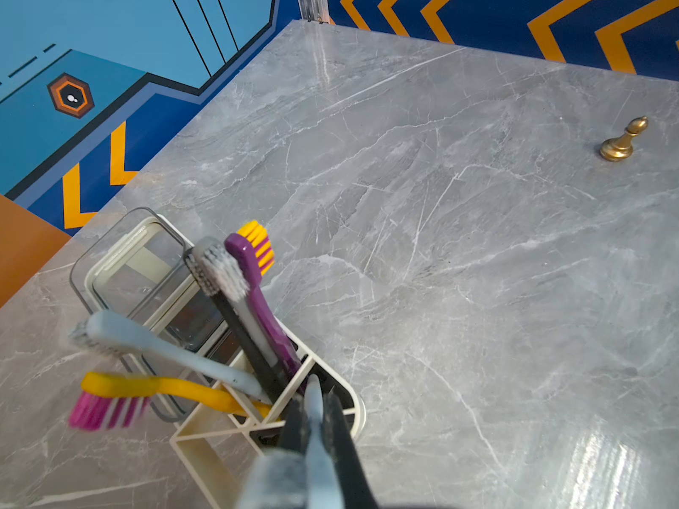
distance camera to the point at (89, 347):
9 cm
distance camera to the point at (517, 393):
24 cm
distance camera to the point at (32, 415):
27 cm
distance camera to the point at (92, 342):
9 cm
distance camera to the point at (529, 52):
47 cm
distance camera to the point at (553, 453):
22 cm
